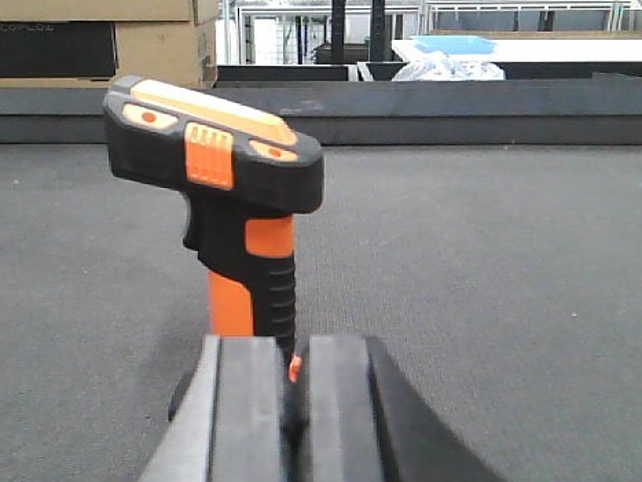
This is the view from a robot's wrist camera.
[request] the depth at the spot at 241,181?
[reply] Roughly 300 millimetres.
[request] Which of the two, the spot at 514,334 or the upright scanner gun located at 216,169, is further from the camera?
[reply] The spot at 514,334.
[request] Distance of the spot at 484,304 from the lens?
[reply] Roughly 507 millimetres.
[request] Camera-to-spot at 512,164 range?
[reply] Roughly 838 millimetres.
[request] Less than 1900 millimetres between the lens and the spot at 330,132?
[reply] Yep.
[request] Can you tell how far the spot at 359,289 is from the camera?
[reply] Roughly 529 millimetres.
